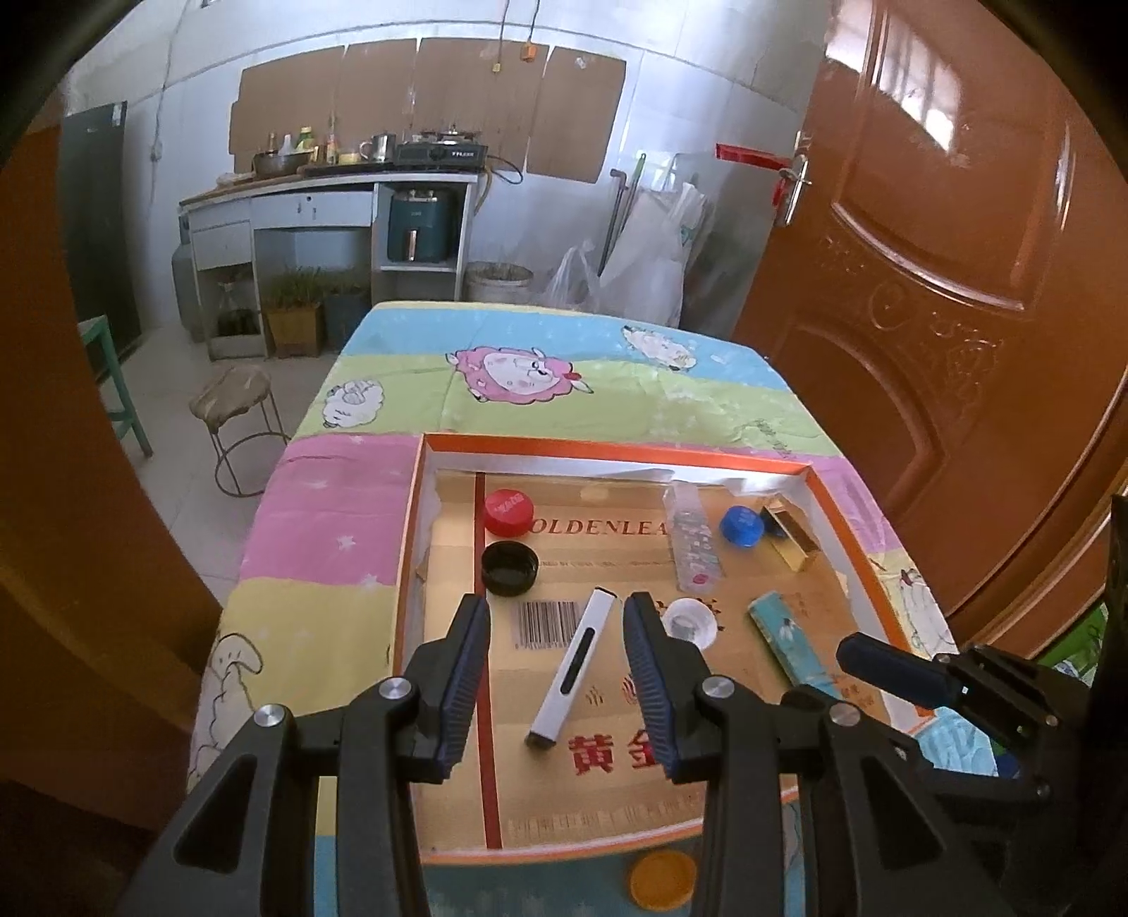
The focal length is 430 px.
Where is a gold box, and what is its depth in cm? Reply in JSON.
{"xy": [792, 537], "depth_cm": 26.4}
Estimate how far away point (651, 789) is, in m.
0.161
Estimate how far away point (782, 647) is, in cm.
21.2
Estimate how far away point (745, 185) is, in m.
1.208
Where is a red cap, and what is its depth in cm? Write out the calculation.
Pixel: (508, 511)
Edges: (483, 513), (534, 513)
Apparent size = 534 − 483 = 51 px
Actual size ≈ 2.9 cm
Depth = focal length × actual size ÷ apparent size = 430 × 2.9 ÷ 51 = 24.5 cm
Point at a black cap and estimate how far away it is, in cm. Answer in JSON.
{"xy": [508, 568], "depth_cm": 22.1}
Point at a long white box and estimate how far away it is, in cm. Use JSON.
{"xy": [573, 667], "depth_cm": 17.4}
